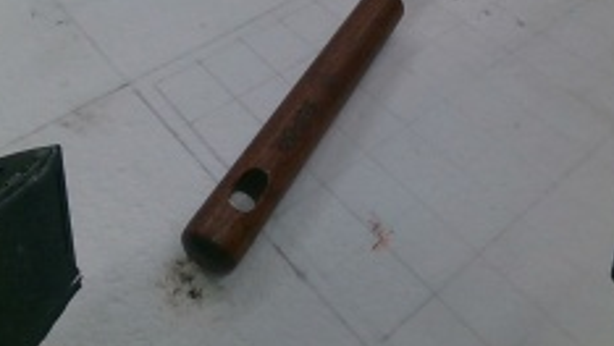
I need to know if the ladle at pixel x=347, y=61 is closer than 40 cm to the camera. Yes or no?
yes
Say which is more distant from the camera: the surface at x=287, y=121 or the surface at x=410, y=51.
surface at x=410, y=51
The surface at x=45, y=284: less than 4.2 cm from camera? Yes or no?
no
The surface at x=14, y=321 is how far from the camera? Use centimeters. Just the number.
7.4
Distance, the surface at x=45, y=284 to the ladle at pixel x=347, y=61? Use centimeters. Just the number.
13.4
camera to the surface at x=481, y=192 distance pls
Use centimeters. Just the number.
18.5
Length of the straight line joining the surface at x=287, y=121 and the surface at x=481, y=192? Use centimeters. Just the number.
6.7
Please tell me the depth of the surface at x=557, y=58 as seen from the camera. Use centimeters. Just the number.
22.3
